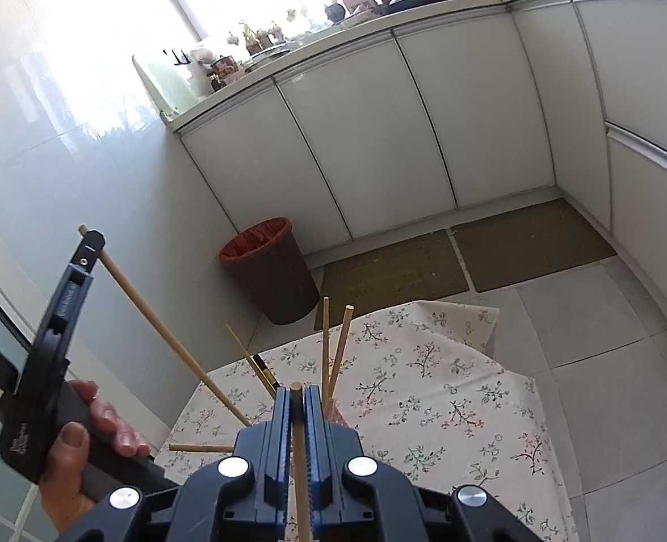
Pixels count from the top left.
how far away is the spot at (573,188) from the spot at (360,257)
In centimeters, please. approximately 82.7cm
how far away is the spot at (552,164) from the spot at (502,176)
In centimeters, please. approximately 20.8cm
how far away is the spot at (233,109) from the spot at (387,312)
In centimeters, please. approximately 87.3cm
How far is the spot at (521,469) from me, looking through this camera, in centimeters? approximately 29.8cm
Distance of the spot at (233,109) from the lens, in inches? approximately 41.3in
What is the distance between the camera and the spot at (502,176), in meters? approximately 1.092m
